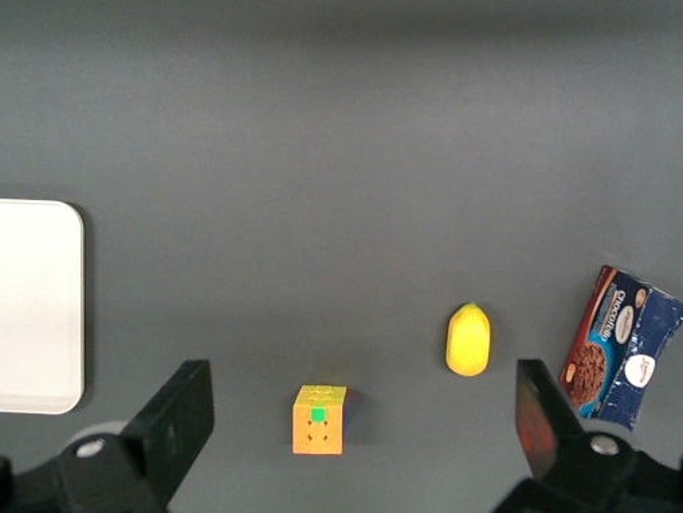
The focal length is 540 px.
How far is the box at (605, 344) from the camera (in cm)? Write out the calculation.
Real size ≈ 8.6 cm
Edges: (577, 331), (653, 367)
Apparent size = √((653 - 577)² + (367 - 331)²) = 84 px
Distance = focal length · real size / apparent size = 540 · 8.6 / 84 = 55.3 cm
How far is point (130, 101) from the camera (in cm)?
61.3
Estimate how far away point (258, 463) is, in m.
0.635
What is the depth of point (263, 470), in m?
0.635
